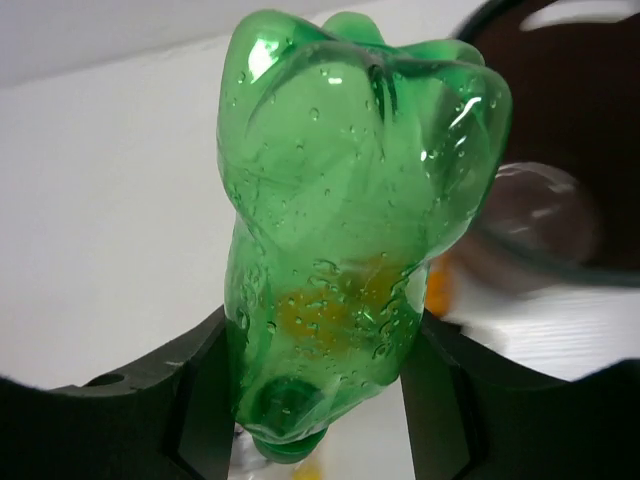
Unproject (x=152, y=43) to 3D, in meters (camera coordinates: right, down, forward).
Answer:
(-0.274, -0.317, 0.619)

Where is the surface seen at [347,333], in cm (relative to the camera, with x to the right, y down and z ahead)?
(0.5, 2.2, 9.6)

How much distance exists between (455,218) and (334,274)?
0.098ft

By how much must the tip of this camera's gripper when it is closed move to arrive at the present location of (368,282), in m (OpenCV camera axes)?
(0.012, -0.014, -0.059)

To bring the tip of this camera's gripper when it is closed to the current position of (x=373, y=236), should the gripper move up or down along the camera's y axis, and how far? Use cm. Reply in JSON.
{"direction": "up", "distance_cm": 2.5}

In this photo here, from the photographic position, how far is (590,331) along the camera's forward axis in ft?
1.311

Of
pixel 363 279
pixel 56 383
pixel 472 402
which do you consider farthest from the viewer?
pixel 56 383

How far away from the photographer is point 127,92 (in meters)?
0.632

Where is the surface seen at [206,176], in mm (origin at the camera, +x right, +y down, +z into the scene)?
(-168, -94, 556)

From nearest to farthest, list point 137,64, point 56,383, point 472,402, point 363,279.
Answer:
point 472,402
point 363,279
point 56,383
point 137,64

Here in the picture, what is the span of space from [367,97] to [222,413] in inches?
3.56

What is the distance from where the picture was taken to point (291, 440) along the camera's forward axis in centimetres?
11.2

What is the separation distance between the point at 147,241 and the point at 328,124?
54.1 cm

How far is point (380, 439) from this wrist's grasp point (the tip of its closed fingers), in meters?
0.339

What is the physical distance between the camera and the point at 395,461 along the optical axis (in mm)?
414

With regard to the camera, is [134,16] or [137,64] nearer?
[134,16]

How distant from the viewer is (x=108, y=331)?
535 millimetres

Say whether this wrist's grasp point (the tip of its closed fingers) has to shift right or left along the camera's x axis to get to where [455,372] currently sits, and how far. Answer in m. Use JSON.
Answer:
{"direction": "right", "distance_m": 0.028}

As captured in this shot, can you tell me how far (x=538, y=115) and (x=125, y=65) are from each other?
62.8 centimetres

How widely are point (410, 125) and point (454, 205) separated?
21 millimetres

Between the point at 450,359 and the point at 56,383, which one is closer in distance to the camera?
the point at 450,359

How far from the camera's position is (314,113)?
7.5cm

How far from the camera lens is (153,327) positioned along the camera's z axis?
520 millimetres

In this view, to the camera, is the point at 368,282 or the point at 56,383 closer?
the point at 368,282

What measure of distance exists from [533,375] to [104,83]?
30.05 inches

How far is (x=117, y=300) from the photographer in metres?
0.543

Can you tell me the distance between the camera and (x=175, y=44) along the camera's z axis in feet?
2.043
